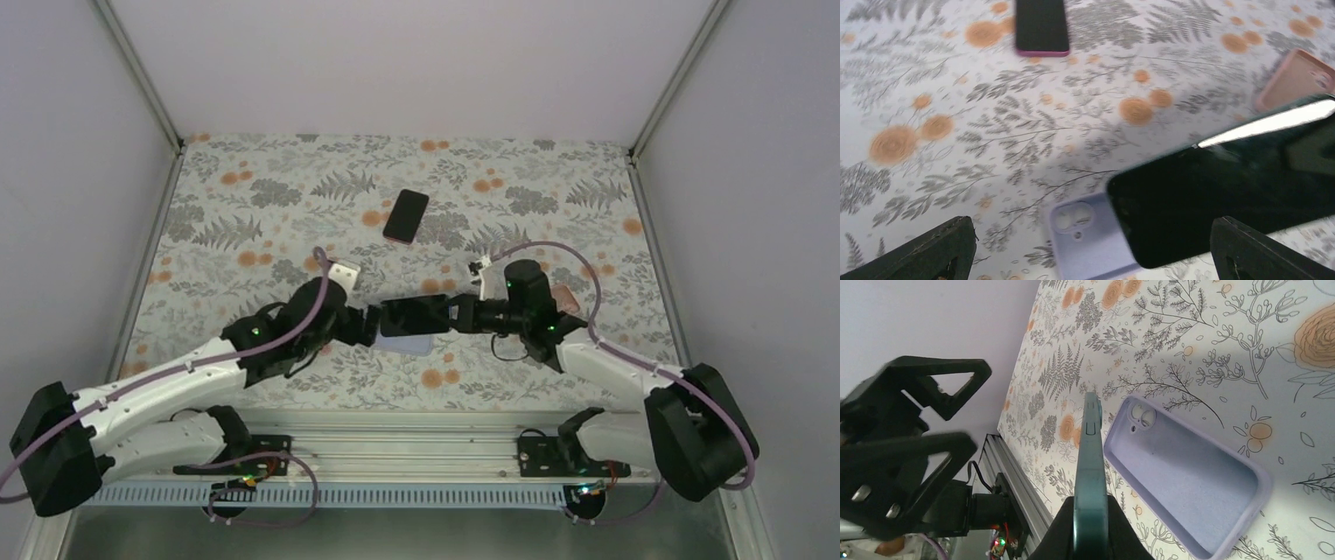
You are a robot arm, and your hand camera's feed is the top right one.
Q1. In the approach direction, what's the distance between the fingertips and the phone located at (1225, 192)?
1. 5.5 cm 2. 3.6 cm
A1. 1. 5.5 cm

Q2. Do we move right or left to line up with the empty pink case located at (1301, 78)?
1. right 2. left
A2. 1. right

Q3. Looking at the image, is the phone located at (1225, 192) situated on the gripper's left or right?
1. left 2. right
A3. 2. right

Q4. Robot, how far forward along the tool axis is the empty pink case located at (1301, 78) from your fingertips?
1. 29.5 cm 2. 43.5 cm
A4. 1. 29.5 cm

